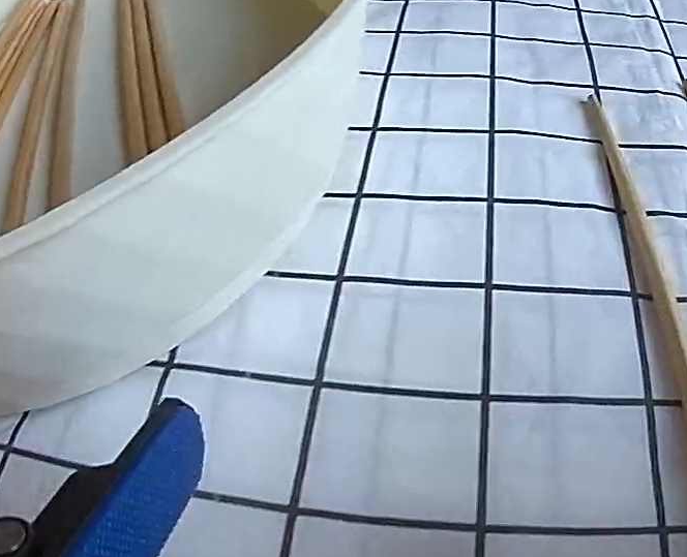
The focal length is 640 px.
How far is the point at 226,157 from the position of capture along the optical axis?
139mm

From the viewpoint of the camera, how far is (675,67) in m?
0.26

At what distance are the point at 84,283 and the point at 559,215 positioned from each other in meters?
0.15

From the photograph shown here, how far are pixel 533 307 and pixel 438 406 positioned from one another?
1.76 inches

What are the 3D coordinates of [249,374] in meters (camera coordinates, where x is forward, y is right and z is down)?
(0.184, -0.028, 0.028)

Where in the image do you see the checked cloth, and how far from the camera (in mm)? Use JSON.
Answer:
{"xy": [563, 53], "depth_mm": 275}

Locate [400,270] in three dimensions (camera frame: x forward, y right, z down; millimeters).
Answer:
(203, 18, -3)

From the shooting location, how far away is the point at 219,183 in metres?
0.14

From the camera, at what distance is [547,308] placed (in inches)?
7.36

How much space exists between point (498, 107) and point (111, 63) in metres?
0.17

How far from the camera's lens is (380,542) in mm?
148

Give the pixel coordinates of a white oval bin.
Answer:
(66, 197)

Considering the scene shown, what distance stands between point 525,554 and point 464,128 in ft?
0.54

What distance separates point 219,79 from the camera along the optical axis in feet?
0.80

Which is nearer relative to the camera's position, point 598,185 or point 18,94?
point 598,185

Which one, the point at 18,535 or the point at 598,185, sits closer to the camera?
the point at 18,535

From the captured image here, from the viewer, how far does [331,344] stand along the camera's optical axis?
0.19 metres

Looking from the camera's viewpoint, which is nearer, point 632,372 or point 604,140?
point 632,372

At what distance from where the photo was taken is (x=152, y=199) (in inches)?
5.11
